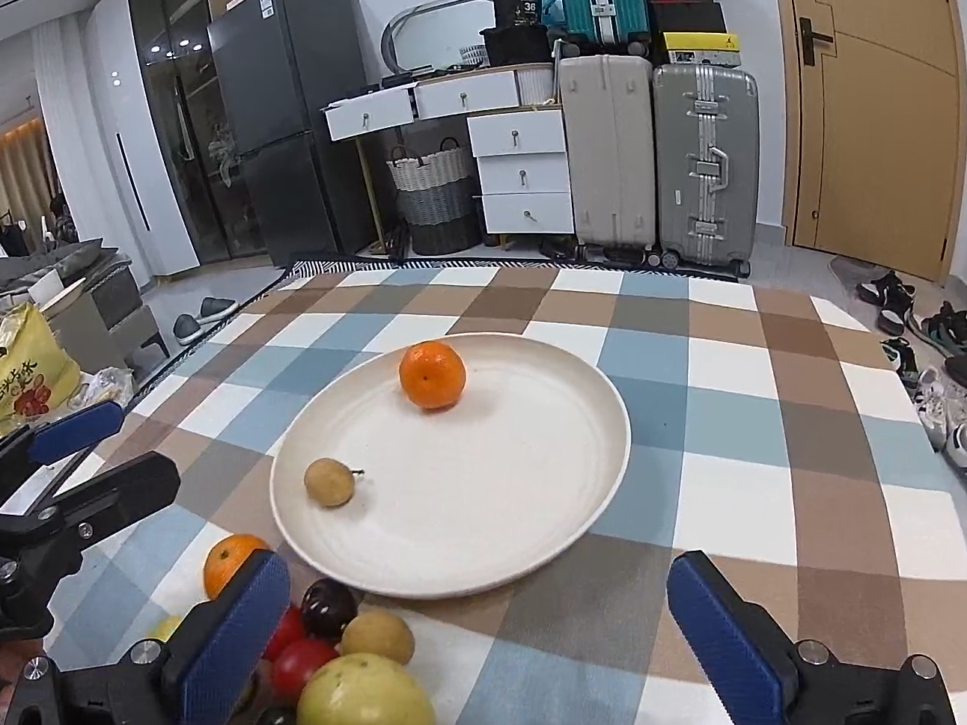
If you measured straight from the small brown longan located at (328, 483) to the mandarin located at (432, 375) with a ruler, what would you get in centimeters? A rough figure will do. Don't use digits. eleven centimetres
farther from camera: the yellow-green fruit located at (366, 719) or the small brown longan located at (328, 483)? the small brown longan
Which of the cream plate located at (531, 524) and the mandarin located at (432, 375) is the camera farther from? the mandarin
